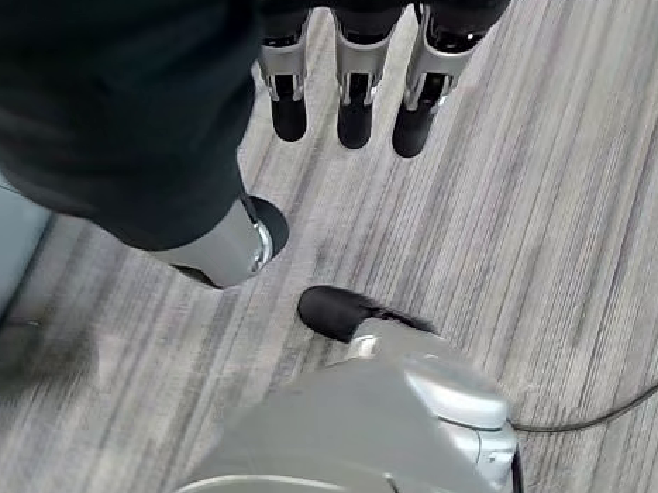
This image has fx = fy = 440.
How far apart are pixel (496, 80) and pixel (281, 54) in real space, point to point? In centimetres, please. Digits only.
57

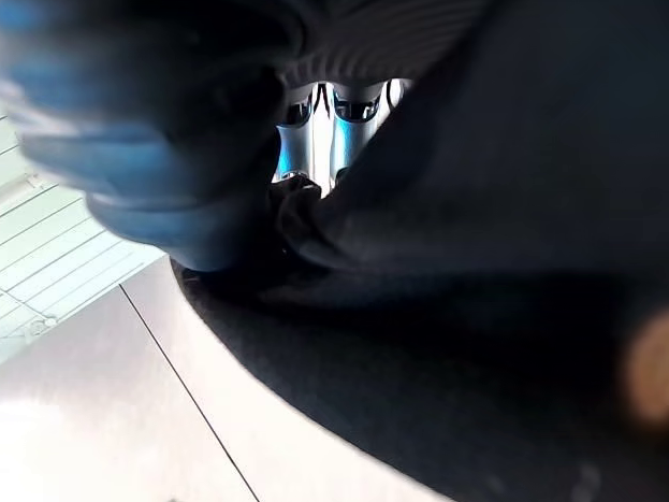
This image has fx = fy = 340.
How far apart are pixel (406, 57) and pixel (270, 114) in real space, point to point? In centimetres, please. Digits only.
4

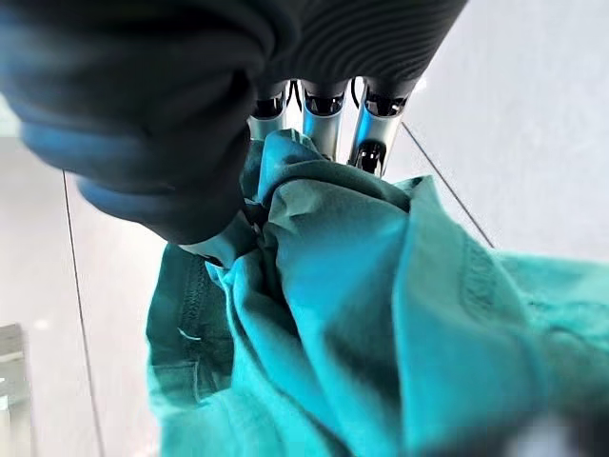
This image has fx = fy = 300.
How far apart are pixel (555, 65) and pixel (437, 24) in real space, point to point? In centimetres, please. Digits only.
72

